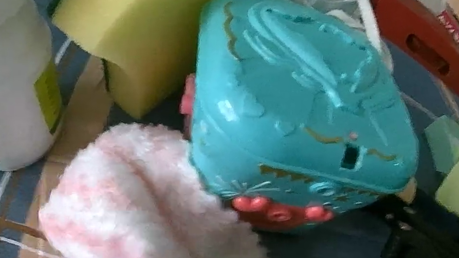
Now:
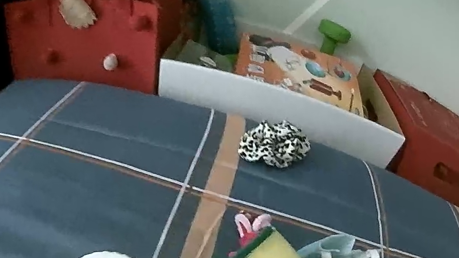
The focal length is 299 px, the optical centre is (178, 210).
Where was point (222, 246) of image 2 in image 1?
hidden
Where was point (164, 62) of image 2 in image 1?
out of view
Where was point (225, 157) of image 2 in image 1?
out of view
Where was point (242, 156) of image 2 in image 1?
out of view
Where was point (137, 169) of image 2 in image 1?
out of view
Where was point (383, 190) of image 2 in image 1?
hidden
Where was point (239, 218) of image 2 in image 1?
hidden
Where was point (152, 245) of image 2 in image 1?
hidden
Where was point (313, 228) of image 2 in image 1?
hidden
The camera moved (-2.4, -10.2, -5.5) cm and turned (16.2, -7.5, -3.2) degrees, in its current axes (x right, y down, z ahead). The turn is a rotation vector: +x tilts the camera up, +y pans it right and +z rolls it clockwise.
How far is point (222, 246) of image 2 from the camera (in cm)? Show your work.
Match in image 1: hidden, so can't triangulate
Estimated depth ≈ 26.6 cm
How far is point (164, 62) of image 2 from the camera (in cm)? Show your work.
Match in image 1: out of view, so can't triangulate
Estimated depth ≈ 40.0 cm
